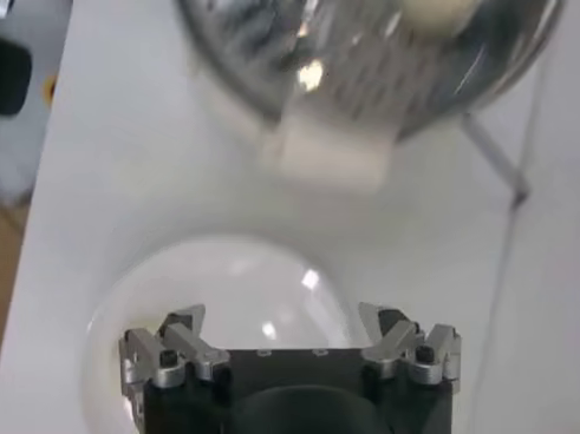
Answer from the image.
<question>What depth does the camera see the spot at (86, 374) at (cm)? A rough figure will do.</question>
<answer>41 centimetres</answer>
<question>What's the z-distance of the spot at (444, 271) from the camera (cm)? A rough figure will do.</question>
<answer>51 centimetres</answer>
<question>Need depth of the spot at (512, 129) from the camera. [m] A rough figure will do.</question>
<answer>0.54 metres</answer>
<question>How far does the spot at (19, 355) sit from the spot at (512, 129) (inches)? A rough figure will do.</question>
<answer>26 inches</answer>
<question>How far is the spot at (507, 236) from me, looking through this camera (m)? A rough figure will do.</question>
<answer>0.54 metres</answer>
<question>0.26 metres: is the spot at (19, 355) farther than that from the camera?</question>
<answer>yes</answer>
